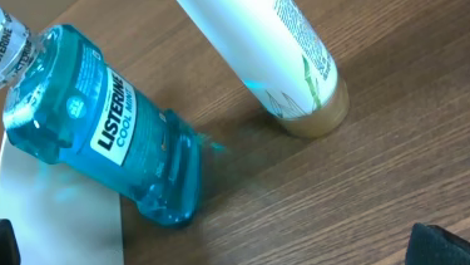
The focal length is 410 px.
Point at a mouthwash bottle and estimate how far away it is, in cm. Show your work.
Pixel: (83, 122)
Endpoints: (35, 156), (110, 68)
Apparent size = √((110 - 35)² + (156 - 68)²) = 116 px
Real size ≈ 6.0 cm
Distance from the camera = focal length × real size / apparent size = 410 × 6.0 / 116 = 21.2 cm
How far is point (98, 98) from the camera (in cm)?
21.4
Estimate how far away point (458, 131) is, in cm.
20.7
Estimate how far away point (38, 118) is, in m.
0.19
